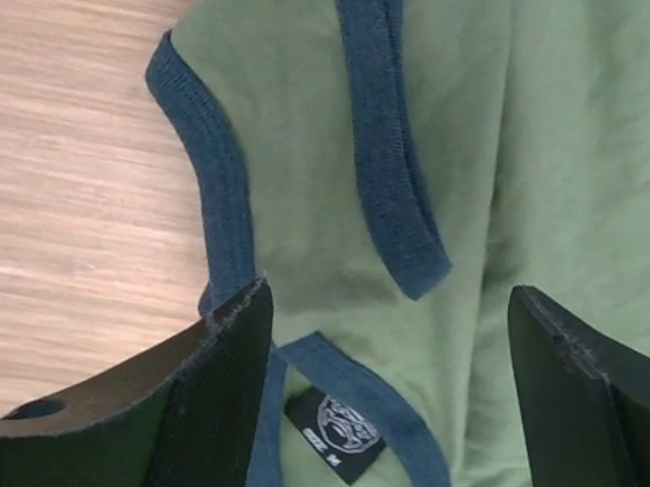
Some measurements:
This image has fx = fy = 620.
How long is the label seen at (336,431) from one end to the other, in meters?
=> 0.039 m
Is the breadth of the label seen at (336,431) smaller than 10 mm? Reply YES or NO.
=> NO
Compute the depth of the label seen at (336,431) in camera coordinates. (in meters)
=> 0.240 m
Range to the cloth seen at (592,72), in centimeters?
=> 22.0 cm
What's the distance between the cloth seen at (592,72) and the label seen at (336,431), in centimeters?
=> 16.7 cm
